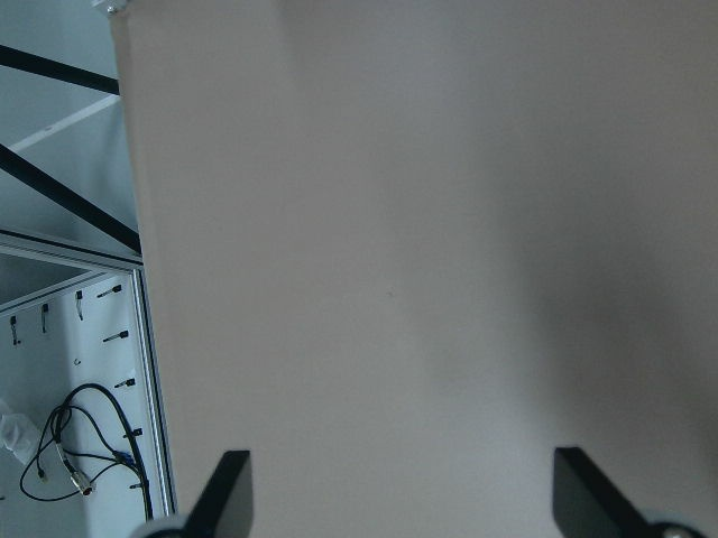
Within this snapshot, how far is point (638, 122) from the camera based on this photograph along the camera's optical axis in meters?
0.43

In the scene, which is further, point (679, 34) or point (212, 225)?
point (212, 225)

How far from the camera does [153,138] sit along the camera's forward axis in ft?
1.89

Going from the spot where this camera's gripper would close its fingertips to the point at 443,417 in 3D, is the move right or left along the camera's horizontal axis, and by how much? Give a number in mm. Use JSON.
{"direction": "right", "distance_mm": 57}

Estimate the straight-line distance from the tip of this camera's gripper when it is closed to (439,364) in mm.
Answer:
298

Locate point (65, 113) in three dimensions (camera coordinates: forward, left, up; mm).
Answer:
(1727, 996, 516)

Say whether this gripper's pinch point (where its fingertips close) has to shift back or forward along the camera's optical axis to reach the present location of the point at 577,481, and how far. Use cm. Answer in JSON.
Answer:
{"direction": "back", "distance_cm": 3.1}

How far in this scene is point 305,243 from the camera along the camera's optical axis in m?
0.51

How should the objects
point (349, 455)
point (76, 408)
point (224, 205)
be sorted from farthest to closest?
point (76, 408), point (224, 205), point (349, 455)

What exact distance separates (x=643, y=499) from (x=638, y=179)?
9.86 inches

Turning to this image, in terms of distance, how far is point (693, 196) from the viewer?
411 millimetres

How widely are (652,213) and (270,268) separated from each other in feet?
1.12

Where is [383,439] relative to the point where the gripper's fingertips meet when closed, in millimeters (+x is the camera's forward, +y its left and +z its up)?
(297, -5, -93)

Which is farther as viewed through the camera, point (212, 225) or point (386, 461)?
point (212, 225)

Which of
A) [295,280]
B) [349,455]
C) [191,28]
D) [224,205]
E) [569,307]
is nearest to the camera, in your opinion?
[569,307]

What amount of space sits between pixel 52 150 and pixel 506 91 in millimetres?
1731

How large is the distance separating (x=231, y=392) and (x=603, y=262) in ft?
1.17

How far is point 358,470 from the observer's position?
45.9 centimetres

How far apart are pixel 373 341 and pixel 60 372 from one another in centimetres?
133.7

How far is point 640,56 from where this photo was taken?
17.23 inches

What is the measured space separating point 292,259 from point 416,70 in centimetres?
21.8

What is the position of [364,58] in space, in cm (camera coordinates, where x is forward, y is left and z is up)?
(51.2, 0.0, 20.7)

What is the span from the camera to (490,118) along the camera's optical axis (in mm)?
468

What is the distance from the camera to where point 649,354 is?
0.41m

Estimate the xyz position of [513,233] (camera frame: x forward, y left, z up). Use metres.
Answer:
(0.449, -0.129, 0.030)

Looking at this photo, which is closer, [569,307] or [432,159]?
[569,307]

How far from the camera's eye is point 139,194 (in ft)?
1.87
